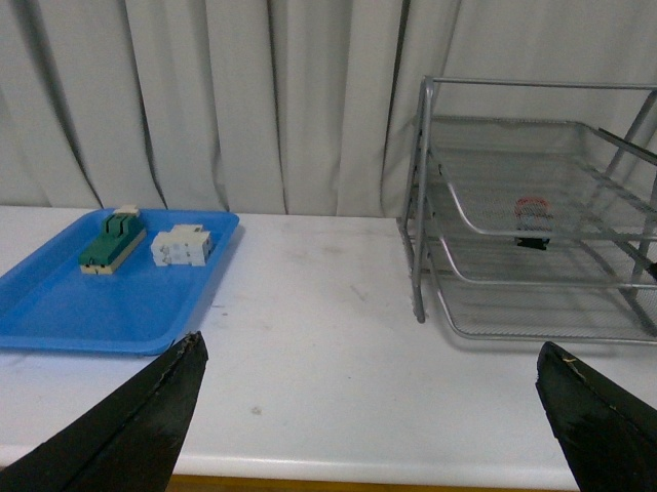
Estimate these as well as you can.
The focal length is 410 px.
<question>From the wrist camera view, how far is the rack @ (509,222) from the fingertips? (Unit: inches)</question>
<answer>13.3 inches</answer>
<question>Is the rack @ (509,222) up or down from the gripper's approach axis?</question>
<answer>down</answer>
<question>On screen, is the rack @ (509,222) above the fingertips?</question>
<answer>yes</answer>
